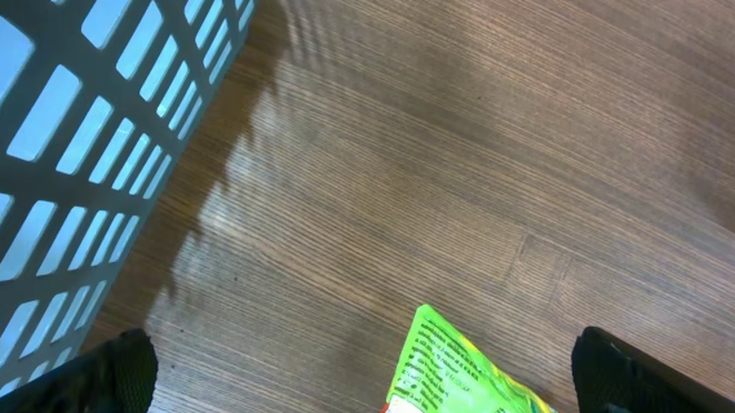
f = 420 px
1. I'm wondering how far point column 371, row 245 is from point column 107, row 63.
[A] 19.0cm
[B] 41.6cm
A
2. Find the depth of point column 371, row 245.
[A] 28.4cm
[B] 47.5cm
A
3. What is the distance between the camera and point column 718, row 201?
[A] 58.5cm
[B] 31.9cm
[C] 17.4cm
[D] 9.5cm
B
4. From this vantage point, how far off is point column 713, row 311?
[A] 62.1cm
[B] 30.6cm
B
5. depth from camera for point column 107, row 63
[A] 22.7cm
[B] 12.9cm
B
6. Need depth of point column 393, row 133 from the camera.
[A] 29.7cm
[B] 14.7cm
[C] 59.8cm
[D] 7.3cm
A
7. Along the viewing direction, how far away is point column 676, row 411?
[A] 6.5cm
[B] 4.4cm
A
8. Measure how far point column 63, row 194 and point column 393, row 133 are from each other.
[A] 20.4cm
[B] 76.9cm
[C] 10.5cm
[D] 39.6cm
A
